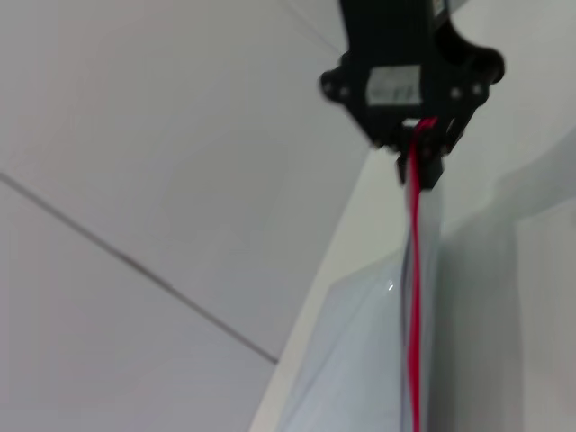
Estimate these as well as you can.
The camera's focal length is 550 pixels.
Prompt: farther from camera: pixel (265, 105) than pixel (36, 142)? Yes or no?
Response: Yes

Prompt: Q: distance between pixel (223, 117) and pixel (36, 142) (metres)? Digits only.
Response: 0.206

Prompt: What's the camera depth reading for pixel (137, 146) (metres)? Digits only.
Response: 0.574

Prompt: which is nearer, pixel (223, 117) or pixel (169, 345)
Response: pixel (169, 345)

Prompt: Need the farther of pixel (86, 23) and pixel (143, 368) from the camera.
Response: pixel (86, 23)

